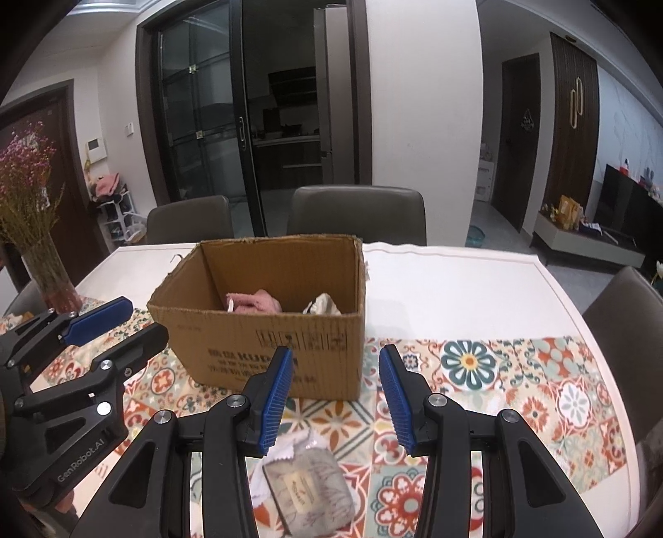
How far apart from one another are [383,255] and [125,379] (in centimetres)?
53.4

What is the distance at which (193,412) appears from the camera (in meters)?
0.276

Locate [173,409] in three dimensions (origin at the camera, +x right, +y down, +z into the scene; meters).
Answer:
(-0.227, 0.175, 0.275)

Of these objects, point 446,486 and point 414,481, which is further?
point 414,481

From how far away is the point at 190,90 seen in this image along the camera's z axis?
3.597ft

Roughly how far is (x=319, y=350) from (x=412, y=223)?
51.0 cm

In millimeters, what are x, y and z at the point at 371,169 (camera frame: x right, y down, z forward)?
(189, -617, 1255)

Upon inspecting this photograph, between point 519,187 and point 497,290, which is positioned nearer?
point 497,290

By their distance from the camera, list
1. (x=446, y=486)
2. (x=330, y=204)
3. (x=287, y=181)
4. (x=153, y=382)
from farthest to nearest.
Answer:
(x=287, y=181)
(x=330, y=204)
(x=153, y=382)
(x=446, y=486)

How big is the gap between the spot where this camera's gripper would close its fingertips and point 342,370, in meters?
0.125

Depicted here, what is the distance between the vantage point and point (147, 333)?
0.366ft

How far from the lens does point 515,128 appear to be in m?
2.037

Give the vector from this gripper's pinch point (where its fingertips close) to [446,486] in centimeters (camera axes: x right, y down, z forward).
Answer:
(2.6, 1.2, -8.6)

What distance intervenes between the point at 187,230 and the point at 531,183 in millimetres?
2931

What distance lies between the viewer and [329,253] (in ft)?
1.085

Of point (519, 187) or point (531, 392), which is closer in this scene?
point (531, 392)

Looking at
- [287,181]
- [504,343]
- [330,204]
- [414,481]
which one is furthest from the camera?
[287,181]

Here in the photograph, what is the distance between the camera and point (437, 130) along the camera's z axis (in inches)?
41.51

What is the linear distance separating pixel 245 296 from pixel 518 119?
3.369 metres

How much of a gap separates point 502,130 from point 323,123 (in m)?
2.686

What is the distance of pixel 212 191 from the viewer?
1.566m

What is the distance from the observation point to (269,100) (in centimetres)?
275.6

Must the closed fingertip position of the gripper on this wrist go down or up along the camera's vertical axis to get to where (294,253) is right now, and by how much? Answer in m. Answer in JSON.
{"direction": "up", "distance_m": 0.078}

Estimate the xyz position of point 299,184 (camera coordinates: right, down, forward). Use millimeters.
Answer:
(-489, -1366, 3251)

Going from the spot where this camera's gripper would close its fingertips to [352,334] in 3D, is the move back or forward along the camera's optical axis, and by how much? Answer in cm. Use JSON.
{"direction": "forward", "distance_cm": 8.2}

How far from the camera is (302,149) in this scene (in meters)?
2.981

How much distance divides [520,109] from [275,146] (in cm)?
314.7
